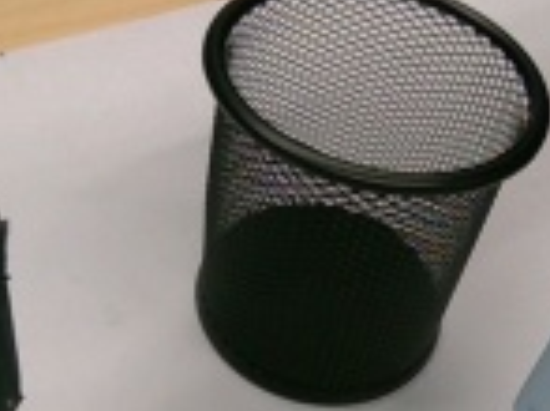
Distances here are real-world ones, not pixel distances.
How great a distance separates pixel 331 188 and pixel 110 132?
0.524 feet

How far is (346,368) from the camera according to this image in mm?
240

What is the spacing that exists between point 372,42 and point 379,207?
0.080 metres

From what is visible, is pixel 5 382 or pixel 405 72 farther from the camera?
pixel 405 72

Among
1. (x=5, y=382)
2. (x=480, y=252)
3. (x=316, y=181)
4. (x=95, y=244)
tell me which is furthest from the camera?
(x=480, y=252)

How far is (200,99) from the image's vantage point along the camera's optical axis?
1.140 feet

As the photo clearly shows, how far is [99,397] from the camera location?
24.3 centimetres

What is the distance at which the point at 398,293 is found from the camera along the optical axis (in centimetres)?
21.6

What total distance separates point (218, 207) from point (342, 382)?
0.218ft

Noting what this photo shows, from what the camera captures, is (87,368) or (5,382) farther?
(87,368)

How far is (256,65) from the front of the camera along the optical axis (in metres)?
0.241

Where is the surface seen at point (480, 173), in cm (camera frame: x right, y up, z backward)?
(4.8, 0.7, -18.6)

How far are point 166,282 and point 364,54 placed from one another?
3.94 inches

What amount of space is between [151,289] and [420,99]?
0.108 m

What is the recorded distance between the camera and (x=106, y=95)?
1.118 ft

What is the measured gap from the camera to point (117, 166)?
312 millimetres

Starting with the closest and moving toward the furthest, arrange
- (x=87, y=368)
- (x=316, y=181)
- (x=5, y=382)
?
(x=5, y=382), (x=316, y=181), (x=87, y=368)

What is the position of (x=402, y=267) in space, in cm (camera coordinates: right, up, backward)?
(3.3, -1.6, -20.7)

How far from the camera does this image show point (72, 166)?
0.310 m

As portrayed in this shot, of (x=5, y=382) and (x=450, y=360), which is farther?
(x=450, y=360)

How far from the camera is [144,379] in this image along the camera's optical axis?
249mm

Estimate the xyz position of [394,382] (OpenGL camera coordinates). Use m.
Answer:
(0.038, -0.056, -0.253)

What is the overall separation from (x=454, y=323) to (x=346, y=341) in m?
0.065
